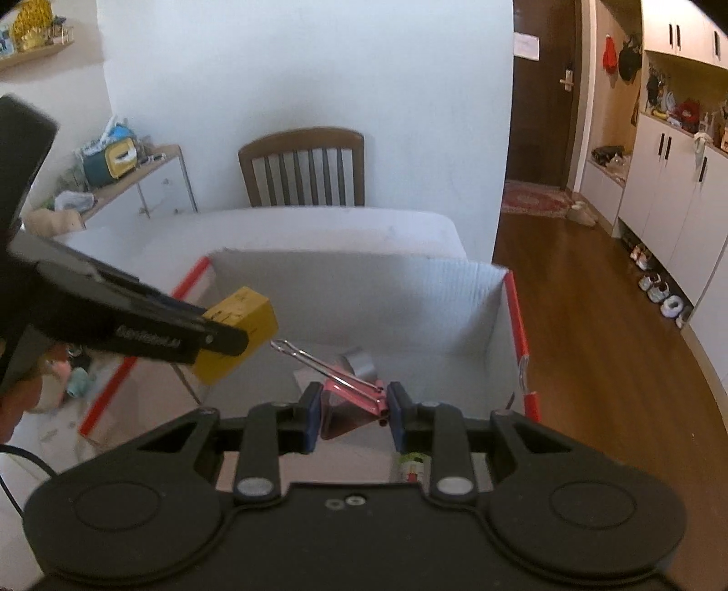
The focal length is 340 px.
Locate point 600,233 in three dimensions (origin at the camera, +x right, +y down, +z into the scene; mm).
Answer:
(1785, -573, 1965)

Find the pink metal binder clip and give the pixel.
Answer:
(352,400)

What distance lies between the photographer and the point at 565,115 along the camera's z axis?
79.97 inches

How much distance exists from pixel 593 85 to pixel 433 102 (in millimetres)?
2000

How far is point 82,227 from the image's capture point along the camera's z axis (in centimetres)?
72.0

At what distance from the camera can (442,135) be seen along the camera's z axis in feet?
3.434

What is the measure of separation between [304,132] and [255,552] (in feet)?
4.038

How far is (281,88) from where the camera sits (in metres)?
0.984

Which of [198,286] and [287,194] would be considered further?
[287,194]

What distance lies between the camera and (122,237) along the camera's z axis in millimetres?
619

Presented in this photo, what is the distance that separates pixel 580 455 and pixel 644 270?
2.350m

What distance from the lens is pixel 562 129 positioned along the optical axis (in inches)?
83.42

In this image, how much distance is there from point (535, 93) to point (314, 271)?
108.91 inches

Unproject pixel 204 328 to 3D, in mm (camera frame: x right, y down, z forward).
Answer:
(-71, 8, 146)

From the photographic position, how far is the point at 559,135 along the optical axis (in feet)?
7.082

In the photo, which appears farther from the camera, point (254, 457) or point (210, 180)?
point (210, 180)

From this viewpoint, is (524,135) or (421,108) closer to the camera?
(421,108)

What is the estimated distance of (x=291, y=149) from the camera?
1.100m
